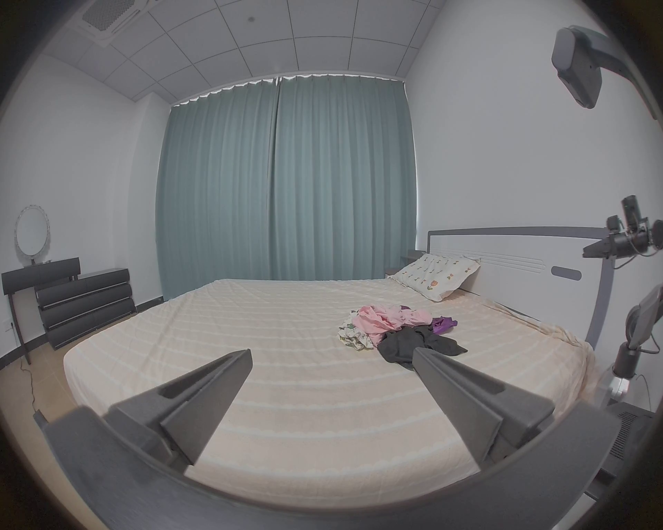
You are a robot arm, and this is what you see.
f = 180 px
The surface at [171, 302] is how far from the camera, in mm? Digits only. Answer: 875
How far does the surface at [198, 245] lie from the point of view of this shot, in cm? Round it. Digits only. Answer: 187
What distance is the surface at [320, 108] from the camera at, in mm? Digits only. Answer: 1680
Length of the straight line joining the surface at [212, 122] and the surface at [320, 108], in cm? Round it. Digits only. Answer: 138
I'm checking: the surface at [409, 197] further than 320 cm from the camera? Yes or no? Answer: no
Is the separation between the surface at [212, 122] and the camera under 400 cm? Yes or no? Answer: yes
